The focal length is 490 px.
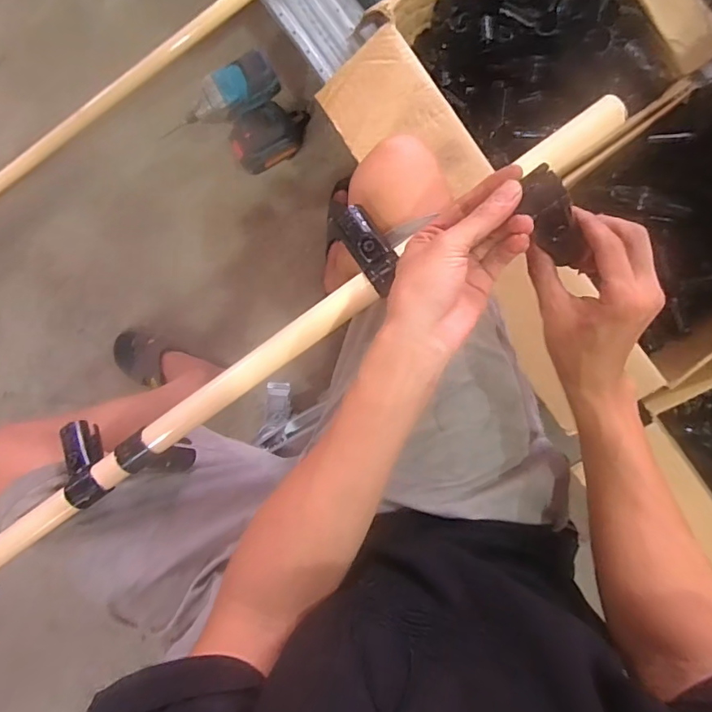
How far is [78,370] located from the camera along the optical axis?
3.202ft

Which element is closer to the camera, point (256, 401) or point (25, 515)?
point (25, 515)

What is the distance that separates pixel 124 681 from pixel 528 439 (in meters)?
0.37

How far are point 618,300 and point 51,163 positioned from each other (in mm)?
1022

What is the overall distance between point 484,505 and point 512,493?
26 mm

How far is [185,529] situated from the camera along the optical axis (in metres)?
0.49

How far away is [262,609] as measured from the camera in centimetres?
33.5

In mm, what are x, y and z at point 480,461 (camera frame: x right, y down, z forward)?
(113, 95, 453)

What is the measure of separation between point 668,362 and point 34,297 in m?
1.12

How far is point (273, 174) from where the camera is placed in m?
0.92

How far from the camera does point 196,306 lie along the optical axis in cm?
96.2

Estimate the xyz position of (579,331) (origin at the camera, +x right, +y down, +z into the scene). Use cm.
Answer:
(16.6, -1.9, 37.3)

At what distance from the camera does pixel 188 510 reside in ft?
1.64

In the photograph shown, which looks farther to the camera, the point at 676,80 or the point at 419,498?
the point at 676,80

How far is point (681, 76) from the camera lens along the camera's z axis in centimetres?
67.6

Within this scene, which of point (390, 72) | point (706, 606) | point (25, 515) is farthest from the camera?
point (390, 72)

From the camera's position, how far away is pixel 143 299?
3.185ft

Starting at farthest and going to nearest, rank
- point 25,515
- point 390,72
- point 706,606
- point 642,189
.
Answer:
point 642,189
point 390,72
point 25,515
point 706,606

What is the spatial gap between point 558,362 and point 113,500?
1.449 ft

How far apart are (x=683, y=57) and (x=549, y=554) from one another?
67.3cm

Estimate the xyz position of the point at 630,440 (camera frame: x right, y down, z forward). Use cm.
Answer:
(21.2, 6.5, 39.0)

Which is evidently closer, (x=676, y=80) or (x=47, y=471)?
(x=47, y=471)

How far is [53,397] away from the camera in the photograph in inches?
38.53
